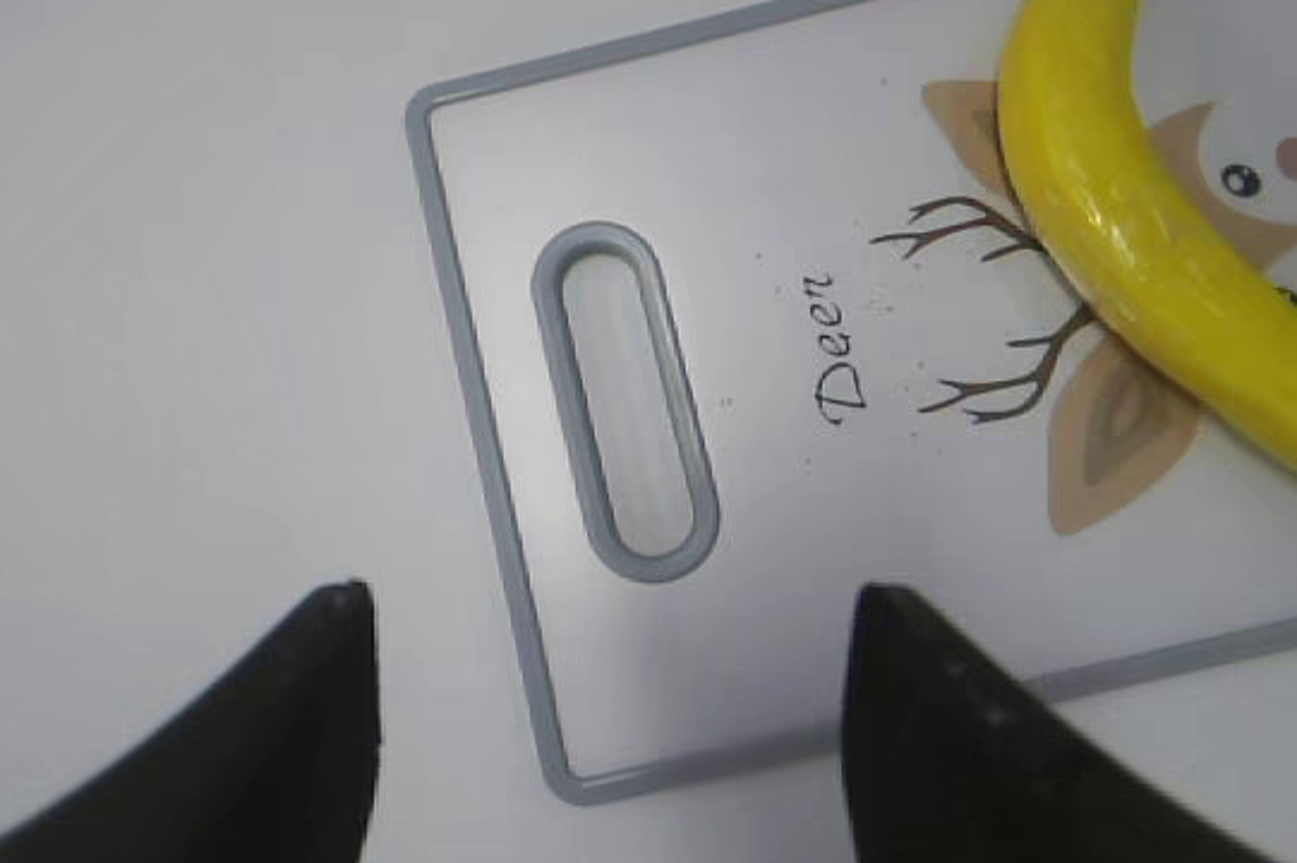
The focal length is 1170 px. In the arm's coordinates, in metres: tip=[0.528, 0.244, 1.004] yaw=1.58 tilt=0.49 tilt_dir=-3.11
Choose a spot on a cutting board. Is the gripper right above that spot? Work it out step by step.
Cutting board: at (782, 367)
Going straight down, the gripper lands at: (608, 569)
Offset right in the picture ≈ 0.053 m
Offset up in the picture ≈ 0.062 m
Picture right, in the arm's axes = (cos(yaw), sin(yaw)) = (cos(1.58), sin(1.58)) = (-0.009, 1.000)
Picture up, in the arm's axes = (-sin(yaw), cos(yaw)) = (-1.000, -0.009)
Move = offset right * picture right + offset up * picture up = 0.053 * (-0.009, 1.000) + 0.062 * (-1.000, -0.009) = (-0.062, 0.052) m
New position = tip + move = (0.528, 0.244) + (-0.062, 0.052) = (0.466, 0.296) m
Distance to move = sqrt((-0.062)^2 + 0.052^2) = 0.081 m
Lined up (within 0.02 m)? 0.081 >= 0.02, so no
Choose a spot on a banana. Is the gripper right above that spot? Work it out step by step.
Banana: at (1106, 207)
Going straight down, the gripper lands at: (608, 569)
Offset right in the picture ≈ 0.134 m
Offset up in the picture ≈ 0.101 m
Picture right, in the arm's axes = (cos(yaw), sin(yaw)) = (cos(1.58), sin(1.58)) = (-0.009, 1.000)
Picture up, in the arm's axes = (-sin(yaw), cos(yaw)) = (-1.000, -0.009)
Move = offset right * picture right + offset up * picture up = 0.134 * (-0.009, 1.000) + 0.101 * (-1.000, -0.009) = (-0.102, 0.133) m
New position = tip + move = (0.528, 0.244) + (-0.102, 0.133) = (0.426, 0.377) m
Distance to move = sqrt((-0.102)^2 + 0.133^2) = 0.168 m
Lined up (within 0.02 m)? 0.168 >= 0.02, so no
